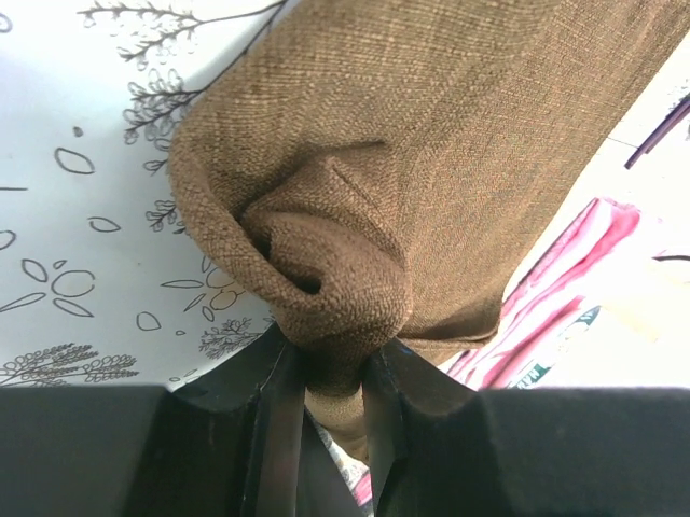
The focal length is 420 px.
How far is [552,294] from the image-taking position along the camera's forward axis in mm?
312

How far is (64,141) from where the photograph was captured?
2.89 inches

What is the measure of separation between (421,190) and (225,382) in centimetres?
9.5

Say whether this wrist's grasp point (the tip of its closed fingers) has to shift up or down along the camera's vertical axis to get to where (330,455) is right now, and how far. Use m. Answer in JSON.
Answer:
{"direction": "down", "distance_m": 0.070}

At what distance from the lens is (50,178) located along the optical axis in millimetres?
76

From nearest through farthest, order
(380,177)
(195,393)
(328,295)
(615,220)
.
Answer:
(195,393)
(328,295)
(380,177)
(615,220)

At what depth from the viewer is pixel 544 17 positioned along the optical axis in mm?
124

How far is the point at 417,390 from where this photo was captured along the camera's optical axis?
0.245ft

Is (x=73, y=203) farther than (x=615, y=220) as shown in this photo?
No

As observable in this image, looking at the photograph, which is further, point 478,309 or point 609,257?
point 609,257

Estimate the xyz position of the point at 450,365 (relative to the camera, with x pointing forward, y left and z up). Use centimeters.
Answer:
(33.3, -9.0, -8.2)

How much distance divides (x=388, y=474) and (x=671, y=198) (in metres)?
0.533

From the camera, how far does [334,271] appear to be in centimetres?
9.8

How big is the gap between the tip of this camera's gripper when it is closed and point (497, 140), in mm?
87

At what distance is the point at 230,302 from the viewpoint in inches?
5.00

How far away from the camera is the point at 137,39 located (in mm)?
70

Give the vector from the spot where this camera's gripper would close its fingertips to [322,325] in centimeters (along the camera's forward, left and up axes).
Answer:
(-4.8, 0.2, 0.3)

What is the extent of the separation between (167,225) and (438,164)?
8.8 centimetres

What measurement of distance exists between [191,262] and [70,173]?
0.037m

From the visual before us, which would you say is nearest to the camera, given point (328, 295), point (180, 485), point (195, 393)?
point (180, 485)

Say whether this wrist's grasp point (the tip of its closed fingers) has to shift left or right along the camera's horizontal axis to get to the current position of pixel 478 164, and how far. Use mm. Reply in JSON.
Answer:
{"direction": "right", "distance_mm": 54}

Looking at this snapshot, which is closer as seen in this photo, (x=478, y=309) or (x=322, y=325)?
(x=322, y=325)

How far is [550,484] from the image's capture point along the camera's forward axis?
2.9cm

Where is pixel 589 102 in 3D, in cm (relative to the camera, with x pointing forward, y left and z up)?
(18.4, -11.1, 7.0)

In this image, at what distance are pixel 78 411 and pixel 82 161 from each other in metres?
0.060

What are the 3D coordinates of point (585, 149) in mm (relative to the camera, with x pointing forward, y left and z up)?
(215, -128, 58)

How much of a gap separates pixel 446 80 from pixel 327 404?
0.107 m
